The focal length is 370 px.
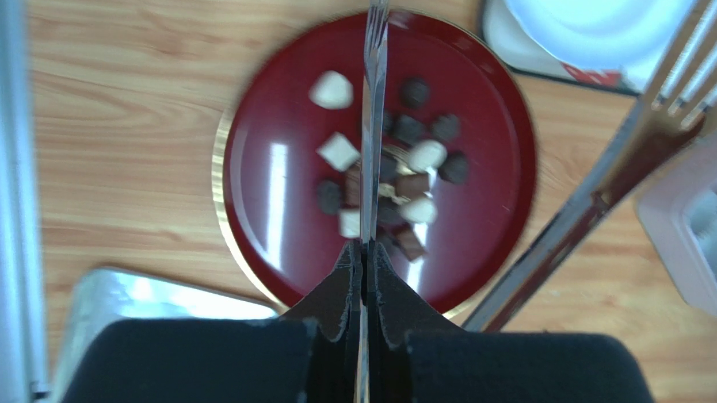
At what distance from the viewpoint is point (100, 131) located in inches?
12.76

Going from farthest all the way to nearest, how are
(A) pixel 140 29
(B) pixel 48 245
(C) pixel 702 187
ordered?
(C) pixel 702 187 > (B) pixel 48 245 > (A) pixel 140 29

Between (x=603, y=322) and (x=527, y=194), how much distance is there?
210mm

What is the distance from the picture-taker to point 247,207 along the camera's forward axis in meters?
0.351

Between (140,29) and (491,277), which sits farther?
(491,277)

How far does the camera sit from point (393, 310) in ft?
0.265

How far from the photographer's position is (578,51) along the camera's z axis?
32.8 centimetres

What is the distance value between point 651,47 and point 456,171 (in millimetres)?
208

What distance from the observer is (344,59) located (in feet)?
1.096

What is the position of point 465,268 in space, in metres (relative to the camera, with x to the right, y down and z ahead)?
(0.113, 0.072, 0.393)

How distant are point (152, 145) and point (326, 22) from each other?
18.5cm

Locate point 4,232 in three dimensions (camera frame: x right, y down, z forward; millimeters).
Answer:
(-309, 27, 330)

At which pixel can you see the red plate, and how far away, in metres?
[252, 191], 0.349 metres

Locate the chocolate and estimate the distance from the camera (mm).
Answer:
[400, 179], 350 mm

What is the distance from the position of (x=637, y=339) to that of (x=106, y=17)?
0.657 metres

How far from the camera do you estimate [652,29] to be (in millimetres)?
335

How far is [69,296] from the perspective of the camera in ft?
1.140

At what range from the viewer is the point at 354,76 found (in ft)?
1.111

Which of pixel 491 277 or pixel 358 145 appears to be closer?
pixel 358 145
